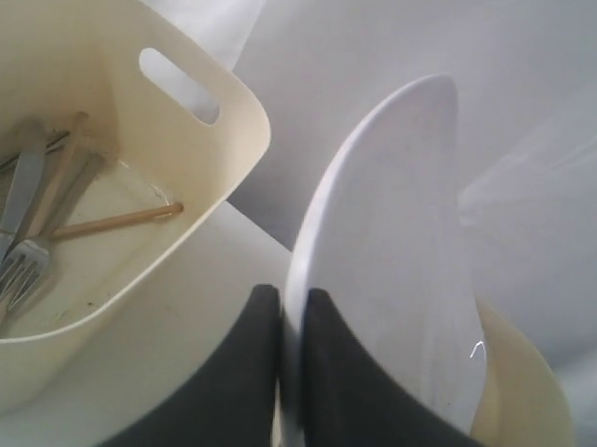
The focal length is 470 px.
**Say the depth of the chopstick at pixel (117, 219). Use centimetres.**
40.5 cm

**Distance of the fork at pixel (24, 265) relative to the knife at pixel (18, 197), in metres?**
0.061 m

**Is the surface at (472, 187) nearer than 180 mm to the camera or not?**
no

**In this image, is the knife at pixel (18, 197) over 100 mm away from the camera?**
yes

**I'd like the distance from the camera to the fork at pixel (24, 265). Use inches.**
13.7 in

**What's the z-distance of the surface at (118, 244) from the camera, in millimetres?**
395 mm

